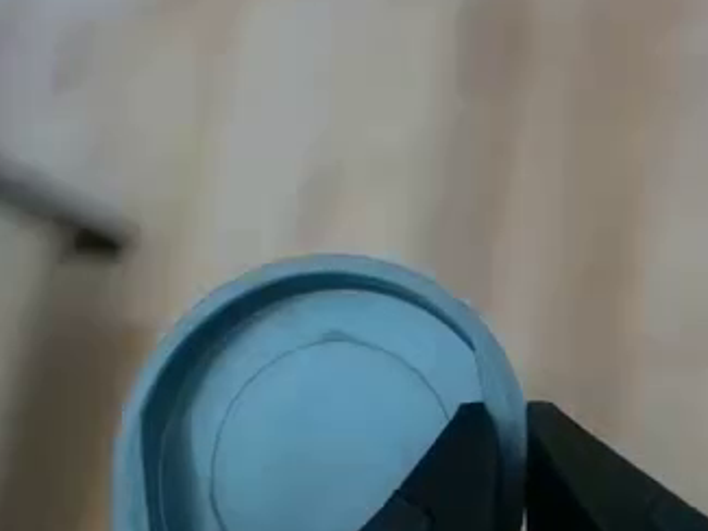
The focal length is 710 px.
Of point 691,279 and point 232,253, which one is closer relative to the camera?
point 691,279

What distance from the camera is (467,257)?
0.822 feet

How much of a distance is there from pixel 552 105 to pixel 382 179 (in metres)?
0.068

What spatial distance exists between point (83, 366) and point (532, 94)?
0.206 meters

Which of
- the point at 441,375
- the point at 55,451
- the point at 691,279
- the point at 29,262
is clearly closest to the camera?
the point at 441,375

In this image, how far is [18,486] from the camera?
0.960 ft

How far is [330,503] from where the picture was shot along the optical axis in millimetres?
112

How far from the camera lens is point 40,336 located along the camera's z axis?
0.307m

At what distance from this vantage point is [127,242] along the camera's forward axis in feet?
0.998

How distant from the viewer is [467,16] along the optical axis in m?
0.276

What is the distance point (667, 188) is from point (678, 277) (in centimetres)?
3.2

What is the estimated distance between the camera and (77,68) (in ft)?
1.110

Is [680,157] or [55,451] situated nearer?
[680,157]

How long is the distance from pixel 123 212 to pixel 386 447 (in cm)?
22.7

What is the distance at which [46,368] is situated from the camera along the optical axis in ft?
0.992

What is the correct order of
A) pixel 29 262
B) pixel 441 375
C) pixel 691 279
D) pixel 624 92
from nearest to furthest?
pixel 441 375 < pixel 691 279 < pixel 624 92 < pixel 29 262

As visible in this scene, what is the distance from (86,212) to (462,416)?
0.256m

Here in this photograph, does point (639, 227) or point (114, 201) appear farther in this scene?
point (114, 201)

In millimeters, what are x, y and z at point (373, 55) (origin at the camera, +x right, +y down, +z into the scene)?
(9, -83, 286)

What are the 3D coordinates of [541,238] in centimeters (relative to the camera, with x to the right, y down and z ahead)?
(6.6, -1.0, 24.2)

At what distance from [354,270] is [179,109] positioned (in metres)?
0.220

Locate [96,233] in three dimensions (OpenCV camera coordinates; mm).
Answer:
(-104, -12, 304)

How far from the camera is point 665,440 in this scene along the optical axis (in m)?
0.210
